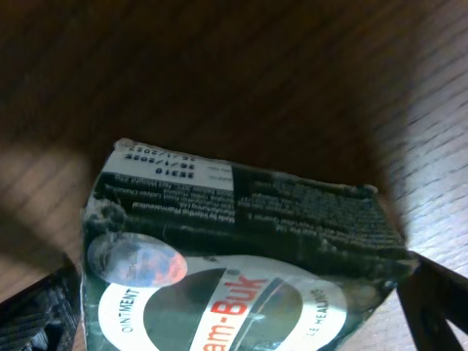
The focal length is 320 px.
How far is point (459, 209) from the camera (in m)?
0.09
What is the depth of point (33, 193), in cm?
7.8
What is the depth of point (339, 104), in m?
0.07
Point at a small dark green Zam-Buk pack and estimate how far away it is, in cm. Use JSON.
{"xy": [247, 258], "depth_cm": 5.9}
